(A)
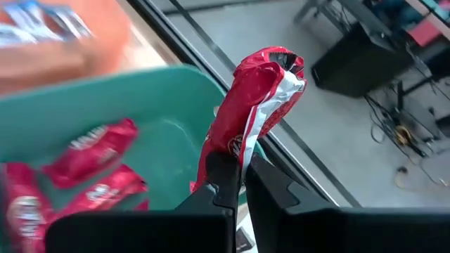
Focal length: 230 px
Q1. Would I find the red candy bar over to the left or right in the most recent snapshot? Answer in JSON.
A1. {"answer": "left"}

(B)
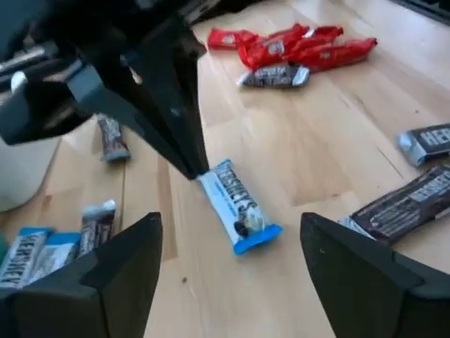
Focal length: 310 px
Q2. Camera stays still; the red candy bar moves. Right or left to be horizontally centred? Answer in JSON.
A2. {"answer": "left"}

